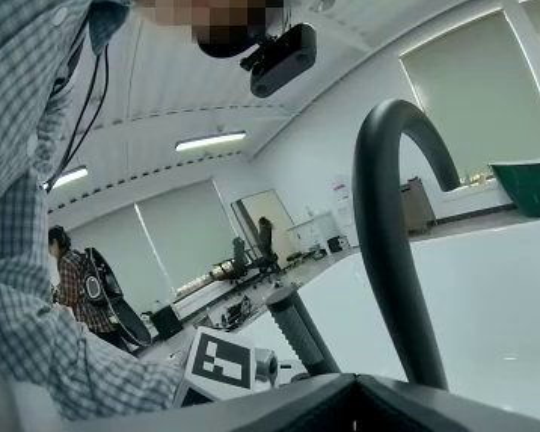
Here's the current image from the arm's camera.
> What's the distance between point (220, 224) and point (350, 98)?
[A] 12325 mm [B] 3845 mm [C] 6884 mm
B
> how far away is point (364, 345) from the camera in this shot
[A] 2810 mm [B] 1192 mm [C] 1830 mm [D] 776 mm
D
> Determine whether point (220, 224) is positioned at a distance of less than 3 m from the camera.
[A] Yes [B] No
B
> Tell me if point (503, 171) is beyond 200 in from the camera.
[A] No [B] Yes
A
